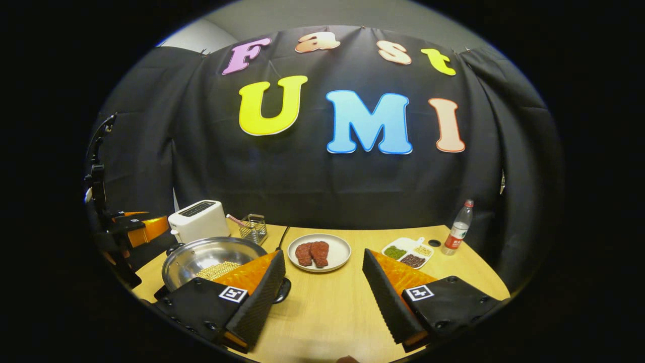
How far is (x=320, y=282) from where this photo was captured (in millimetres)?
369

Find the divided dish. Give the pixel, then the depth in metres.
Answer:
[409,252], 0.446 metres

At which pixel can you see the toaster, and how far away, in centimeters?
(197,227), 36.4 centimeters

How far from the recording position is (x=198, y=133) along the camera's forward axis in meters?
0.616

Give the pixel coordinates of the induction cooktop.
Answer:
(163, 291)

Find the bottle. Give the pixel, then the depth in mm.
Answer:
(459, 227), 373 mm

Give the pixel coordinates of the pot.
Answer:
[208, 257]

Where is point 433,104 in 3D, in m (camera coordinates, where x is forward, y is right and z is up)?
(0.540, 0.510, 0.430)

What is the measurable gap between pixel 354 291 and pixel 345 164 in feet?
1.692

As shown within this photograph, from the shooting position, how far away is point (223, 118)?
616 millimetres

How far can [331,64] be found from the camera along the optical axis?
1.835 feet

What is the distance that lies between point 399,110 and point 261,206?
0.803 m

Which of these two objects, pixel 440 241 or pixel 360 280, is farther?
pixel 440 241

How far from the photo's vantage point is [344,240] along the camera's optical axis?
584mm

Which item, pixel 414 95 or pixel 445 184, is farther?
pixel 445 184

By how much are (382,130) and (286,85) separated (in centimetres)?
47.6

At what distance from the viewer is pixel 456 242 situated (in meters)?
0.374

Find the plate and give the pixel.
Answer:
(318,252)

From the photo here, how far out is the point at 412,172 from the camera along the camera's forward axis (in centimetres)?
62.1

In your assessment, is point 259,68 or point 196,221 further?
point 259,68

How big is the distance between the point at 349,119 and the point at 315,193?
1.250 feet

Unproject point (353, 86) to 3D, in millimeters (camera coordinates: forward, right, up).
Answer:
(574, 127, 484)

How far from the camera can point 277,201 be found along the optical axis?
0.712m
